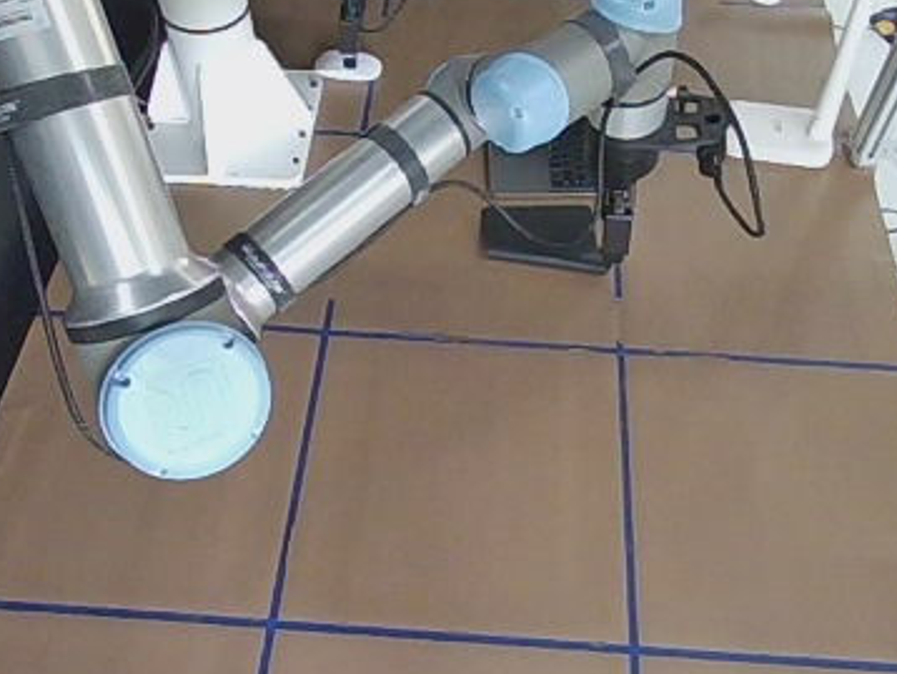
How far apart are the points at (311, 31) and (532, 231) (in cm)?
60.2
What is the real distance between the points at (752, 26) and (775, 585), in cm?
104.6
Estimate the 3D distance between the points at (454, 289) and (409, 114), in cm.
46.4
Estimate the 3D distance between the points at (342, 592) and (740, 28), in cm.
122.2
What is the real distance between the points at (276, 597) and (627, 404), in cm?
49.5
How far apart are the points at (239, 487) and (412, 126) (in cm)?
50.8
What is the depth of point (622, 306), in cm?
128.3
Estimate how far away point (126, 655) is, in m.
1.003
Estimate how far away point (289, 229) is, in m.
0.812
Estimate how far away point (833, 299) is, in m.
1.291
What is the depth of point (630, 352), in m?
1.237
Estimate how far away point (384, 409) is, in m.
1.186
